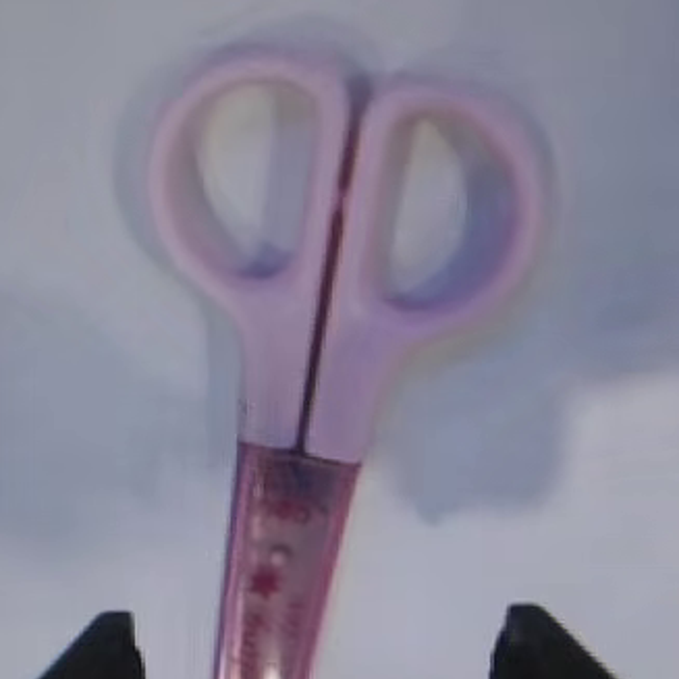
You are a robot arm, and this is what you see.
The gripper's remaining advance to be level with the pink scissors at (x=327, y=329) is 0.04 m.
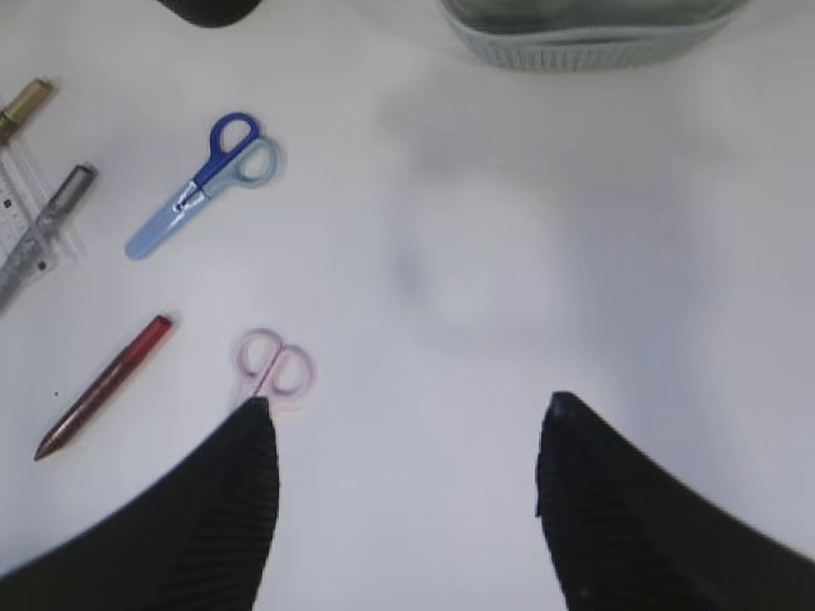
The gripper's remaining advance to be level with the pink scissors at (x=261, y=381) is 0.24 m.
